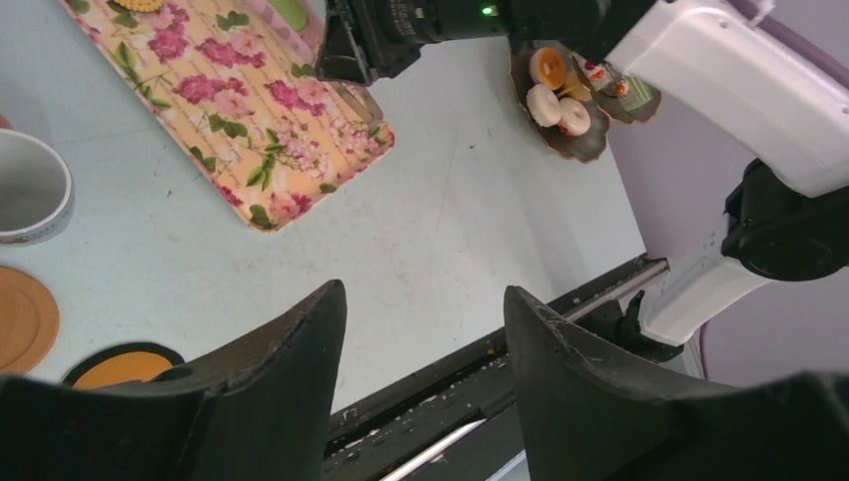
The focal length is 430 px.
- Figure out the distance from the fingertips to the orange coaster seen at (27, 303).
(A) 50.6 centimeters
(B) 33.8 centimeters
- B
